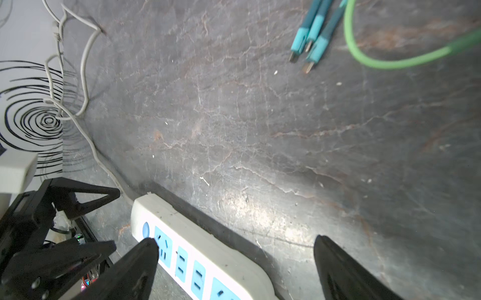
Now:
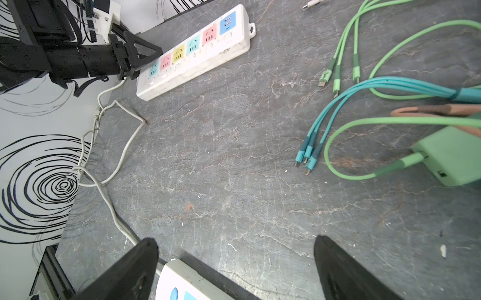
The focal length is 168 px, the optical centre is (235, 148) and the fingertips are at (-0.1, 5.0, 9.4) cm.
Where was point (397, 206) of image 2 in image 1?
[475, 113]
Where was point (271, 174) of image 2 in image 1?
[253, 80]
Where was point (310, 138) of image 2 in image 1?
[322, 2]
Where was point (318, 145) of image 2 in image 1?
[334, 12]
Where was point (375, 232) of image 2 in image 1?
[413, 161]
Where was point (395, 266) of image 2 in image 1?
[436, 212]
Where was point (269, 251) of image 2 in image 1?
[247, 186]
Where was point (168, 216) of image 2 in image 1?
[139, 148]
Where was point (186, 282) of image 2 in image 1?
[155, 217]
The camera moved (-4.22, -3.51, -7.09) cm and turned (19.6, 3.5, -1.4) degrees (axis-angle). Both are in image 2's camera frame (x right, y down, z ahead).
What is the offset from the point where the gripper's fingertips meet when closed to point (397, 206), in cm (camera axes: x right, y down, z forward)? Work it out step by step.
Match in image 1: (475, 113)
Lens distortion: small
Corrected for the turn = (475, 113) rotated by (-19.6, -3.5, 1.4) degrees = (445, 177)
Parallax in x = 445 - 397 = 48 px
Pixels from centre = 445 - 235 = 210 px
Depth = (focal length · move right - pixels from centre · move ahead) / parallax = (168 · (-4.22) - 210 · (-7.09)) / 48 = (-708.96 - (-1488.9)) / 48 = 779.94 / 48 = 16.2 cm
Right of the camera ≈ 15.7 cm
Down from the camera ≈ 5.2 cm
From the fingertips = (right, down, depth) - fingertips = (15.7, 5.2, 16.2) - (-0.1, 5.0, 9.4) = (15.8, 0.2, 6.8) cm
If I closed now, would that point be between the fingertips? no
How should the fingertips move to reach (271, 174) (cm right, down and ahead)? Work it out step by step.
Match in image 1: (253, 80)
Lens distortion: small, but non-square pixels can throw off triangulation
Depth ≈ 23.0 cm
Right of the camera ≈ 5.0 cm
Down from the camera ≈ 3.3 cm
From the fingertips = (right, down, depth) - fingertips = (5.0, 3.3, 23.0) - (-0.1, 5.0, 9.4) = (5.1, -1.7, 13.6) cm
If I closed now, would that point be between the fingertips? no
